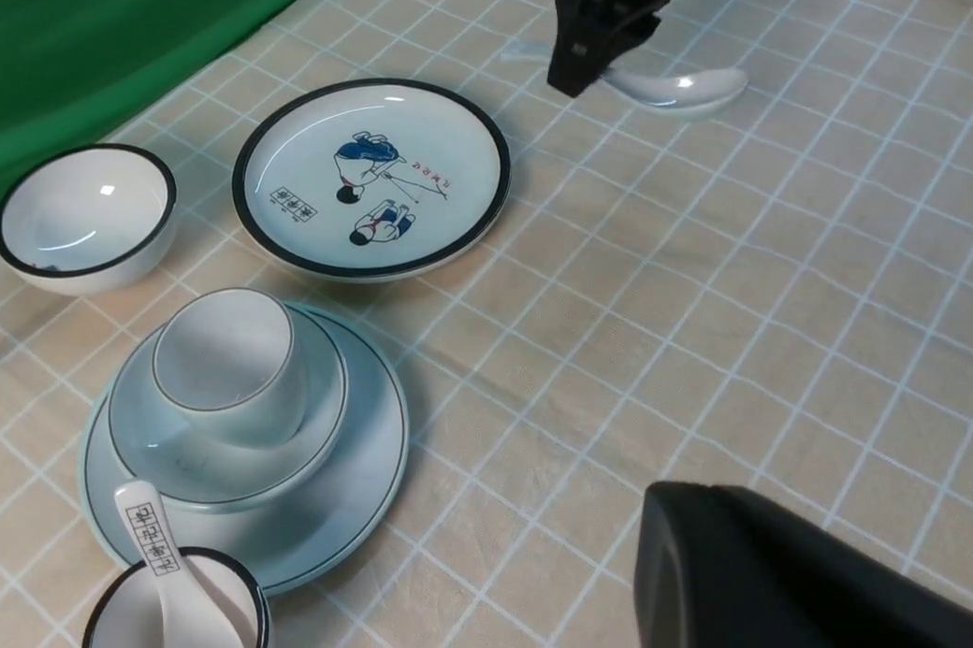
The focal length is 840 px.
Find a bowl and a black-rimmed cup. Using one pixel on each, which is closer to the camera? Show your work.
Bowl: pixel (82, 216), depth ≈ 56.0 cm
Black-rimmed cup: pixel (228, 361), depth ≈ 42.2 cm
Comparison: 42.2 < 56.0
Answer: black-rimmed cup
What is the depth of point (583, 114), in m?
0.628
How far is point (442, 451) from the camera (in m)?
0.472
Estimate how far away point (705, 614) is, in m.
0.084
